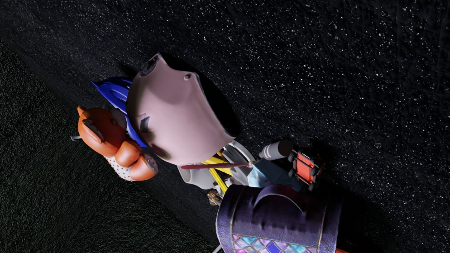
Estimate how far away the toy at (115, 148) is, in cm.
81.0
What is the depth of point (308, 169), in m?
0.648
